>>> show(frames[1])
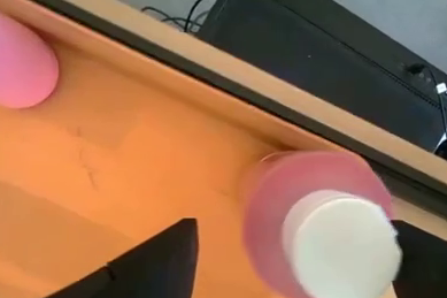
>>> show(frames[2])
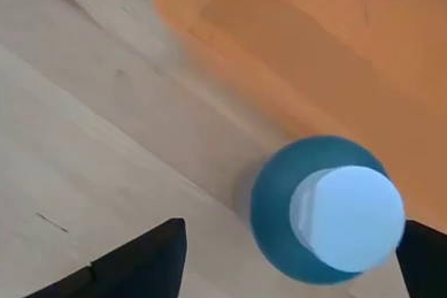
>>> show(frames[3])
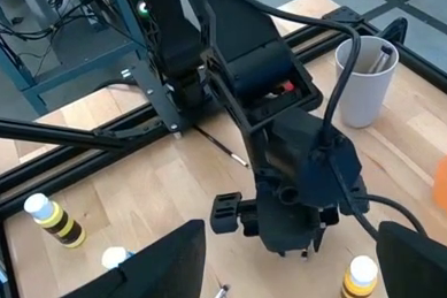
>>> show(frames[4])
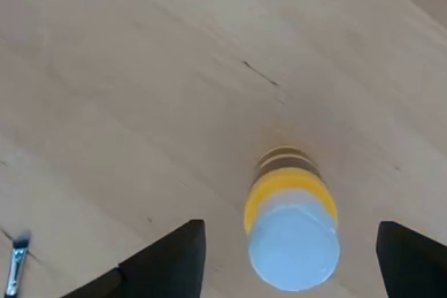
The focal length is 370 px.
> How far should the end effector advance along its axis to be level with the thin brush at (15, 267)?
0.091 meters
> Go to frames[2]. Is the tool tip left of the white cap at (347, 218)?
Yep
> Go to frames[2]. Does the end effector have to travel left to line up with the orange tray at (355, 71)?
Nope
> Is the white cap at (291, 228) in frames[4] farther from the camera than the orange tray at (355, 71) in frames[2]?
Nope
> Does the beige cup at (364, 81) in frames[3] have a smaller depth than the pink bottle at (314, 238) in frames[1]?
Nope
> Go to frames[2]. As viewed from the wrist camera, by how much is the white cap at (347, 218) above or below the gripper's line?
0.012 meters up
